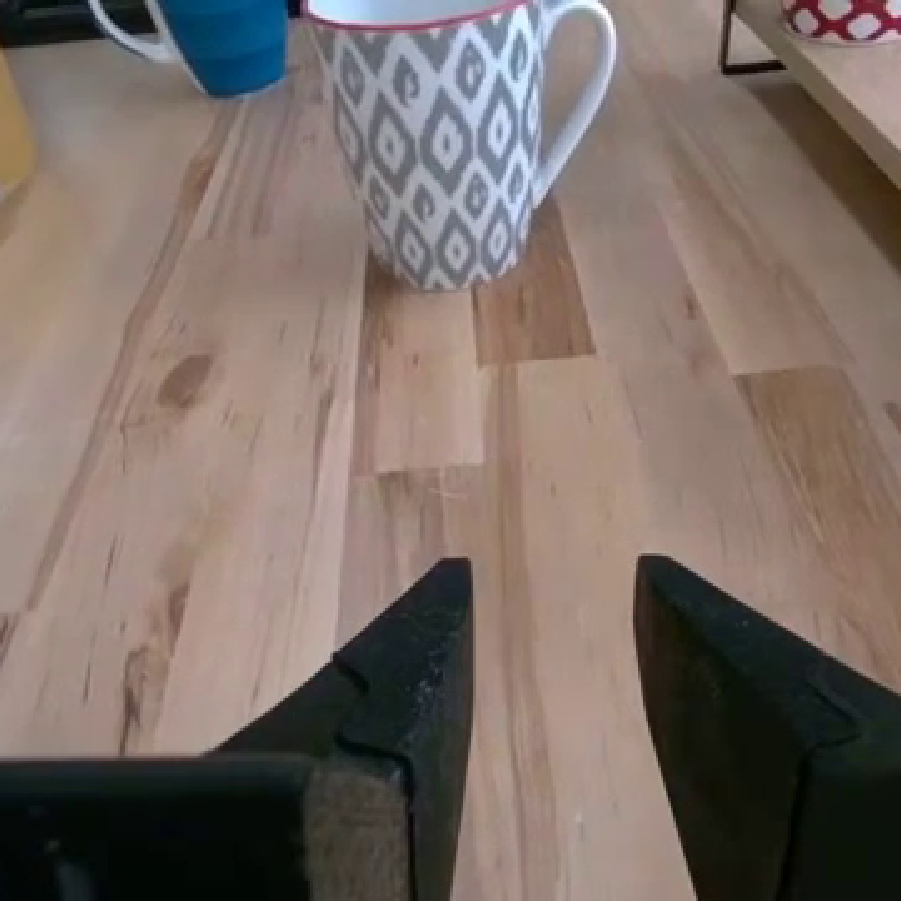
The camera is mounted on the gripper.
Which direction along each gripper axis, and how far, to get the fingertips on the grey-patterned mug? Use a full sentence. Relative to the jaws and in their own frame, the grey-patterned mug is 2.8 centimeters to the left, 8.3 centimeters up and 20.1 centimeters forward.
